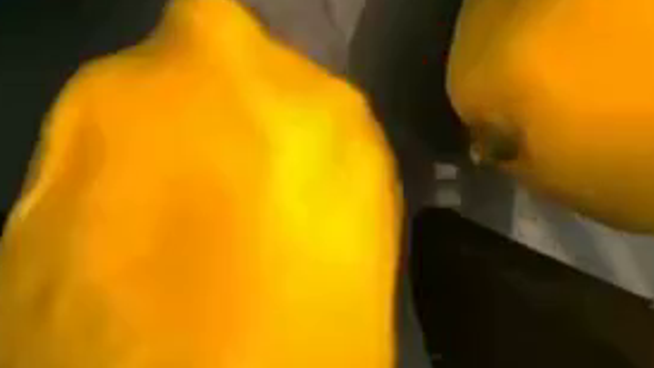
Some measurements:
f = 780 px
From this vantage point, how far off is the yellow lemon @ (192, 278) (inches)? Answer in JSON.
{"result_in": 3.0}

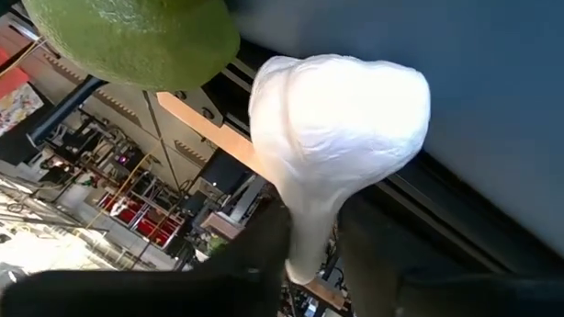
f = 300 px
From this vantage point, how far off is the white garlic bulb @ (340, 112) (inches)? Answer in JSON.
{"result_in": 3.2}

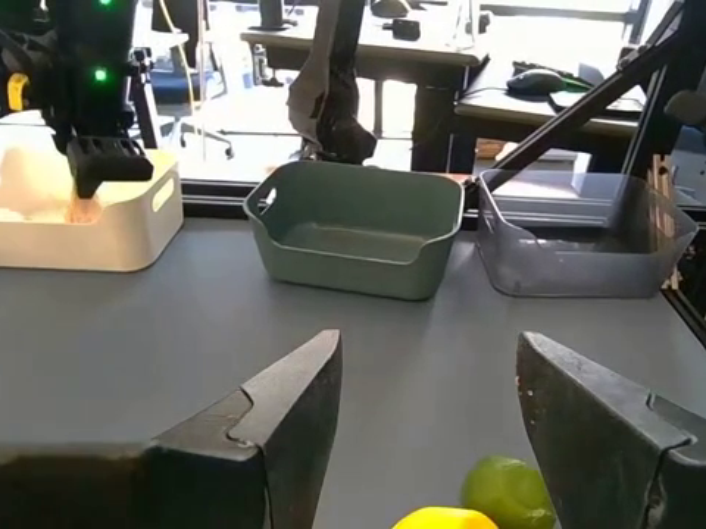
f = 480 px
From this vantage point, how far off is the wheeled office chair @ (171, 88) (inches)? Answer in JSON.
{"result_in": 98.6}

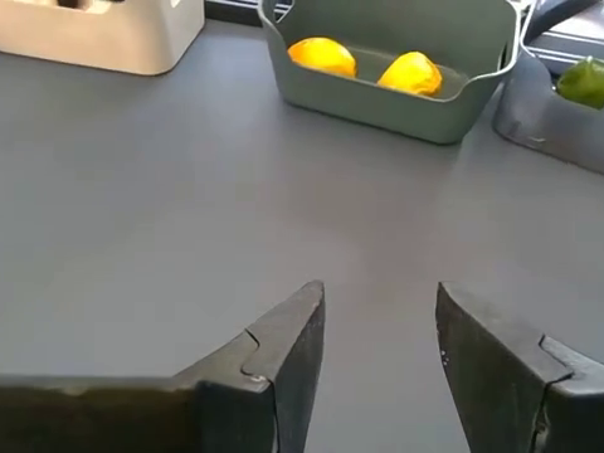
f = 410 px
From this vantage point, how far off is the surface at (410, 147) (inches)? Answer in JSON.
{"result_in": 13.5}

